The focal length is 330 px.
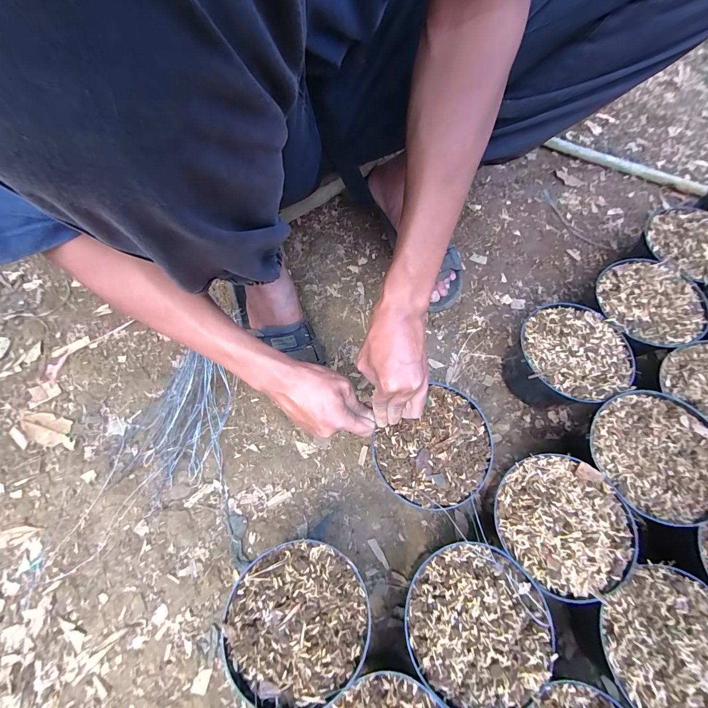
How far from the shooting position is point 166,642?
0.409 m

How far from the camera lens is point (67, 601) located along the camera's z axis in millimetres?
422

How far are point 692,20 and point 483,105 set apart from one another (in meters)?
0.247

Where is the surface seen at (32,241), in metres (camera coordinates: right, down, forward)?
(-0.269, -0.094, 0.275)

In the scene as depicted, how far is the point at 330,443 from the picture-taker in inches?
20.09

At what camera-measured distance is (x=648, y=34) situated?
326 mm

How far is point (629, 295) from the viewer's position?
1.580ft

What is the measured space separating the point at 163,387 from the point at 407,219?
17.96 inches

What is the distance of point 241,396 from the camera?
0.528m

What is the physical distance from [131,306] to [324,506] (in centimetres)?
35.3

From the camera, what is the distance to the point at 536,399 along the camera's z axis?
20.59 inches

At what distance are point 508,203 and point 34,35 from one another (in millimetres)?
778

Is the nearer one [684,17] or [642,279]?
[684,17]

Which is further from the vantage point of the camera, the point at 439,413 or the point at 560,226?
the point at 560,226

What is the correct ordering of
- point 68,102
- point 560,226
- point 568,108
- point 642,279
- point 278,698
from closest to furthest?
1. point 68,102
2. point 278,698
3. point 568,108
4. point 642,279
5. point 560,226

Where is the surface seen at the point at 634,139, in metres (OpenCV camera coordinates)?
(0.639, -0.489, 0.751)

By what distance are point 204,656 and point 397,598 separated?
0.249 meters

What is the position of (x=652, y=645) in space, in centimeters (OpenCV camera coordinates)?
(29.8, 29.0, 32.9)

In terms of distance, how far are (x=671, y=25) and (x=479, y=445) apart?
1.528 feet

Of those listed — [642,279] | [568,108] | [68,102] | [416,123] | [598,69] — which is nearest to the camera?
[68,102]

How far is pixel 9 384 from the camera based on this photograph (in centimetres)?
53.4

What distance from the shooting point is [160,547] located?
17.43 inches
